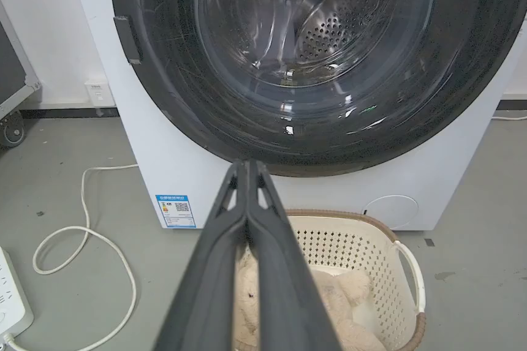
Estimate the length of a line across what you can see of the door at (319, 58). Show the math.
Actual size ≈ 48.1 cm
Opposite edges: (127, 58), (504, 58)
Apparent size = 504 - 127 = 377 px
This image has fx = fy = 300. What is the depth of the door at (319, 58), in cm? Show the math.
Distance = focal length · actual size / apparent size = 300 · 48.1 / 377 = 38.3 cm
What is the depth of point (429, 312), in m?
0.550
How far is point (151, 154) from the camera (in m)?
0.553
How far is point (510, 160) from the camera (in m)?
0.854
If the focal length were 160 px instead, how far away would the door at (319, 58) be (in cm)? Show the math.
Distance = focal length · actual size / apparent size = 160 · 48.1 / 377 = 20.4 cm
